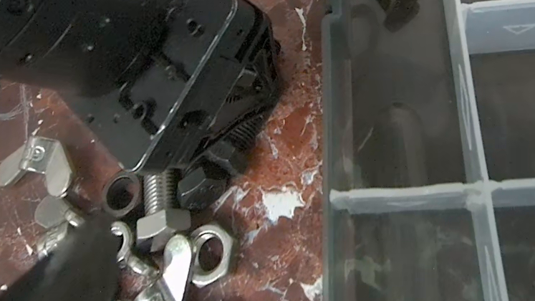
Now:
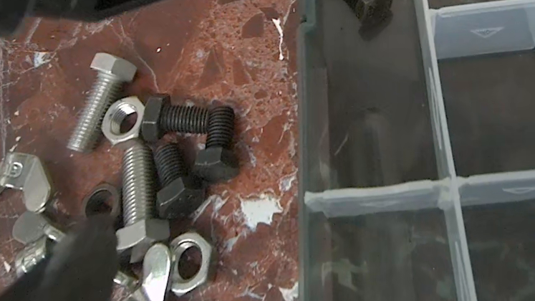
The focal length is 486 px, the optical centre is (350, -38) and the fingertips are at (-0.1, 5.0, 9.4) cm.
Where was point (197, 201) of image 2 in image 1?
[218, 191]
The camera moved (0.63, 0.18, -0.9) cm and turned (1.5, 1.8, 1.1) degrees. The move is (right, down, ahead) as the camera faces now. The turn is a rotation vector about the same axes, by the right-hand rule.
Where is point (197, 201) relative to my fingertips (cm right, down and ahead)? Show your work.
In image 1: (218, 191)
Lens distortion: small, but non-square pixels can throw off triangulation
Estimated depth ≈ 24.9 cm
Right of the camera ≈ -7.9 cm
Down from the camera ≈ 11.4 cm
From the fingertips = (right, down, depth) - fingertips = (-7.9, 11.4, 24.9) - (-0.1, 5.0, 9.4) = (-7.8, 6.4, 15.5) cm
If I closed now, would that point be between the fingertips? no
